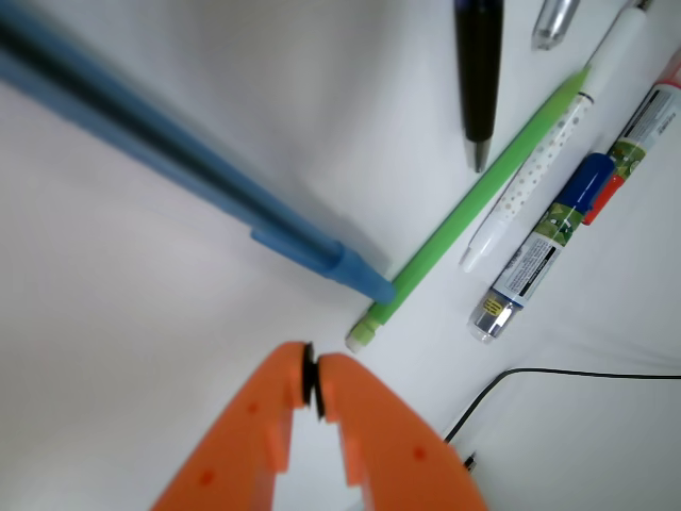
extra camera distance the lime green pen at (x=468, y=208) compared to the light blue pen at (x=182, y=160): 81 millimeters.
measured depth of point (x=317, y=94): 75 millimeters.
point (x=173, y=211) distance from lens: 69 millimeters.
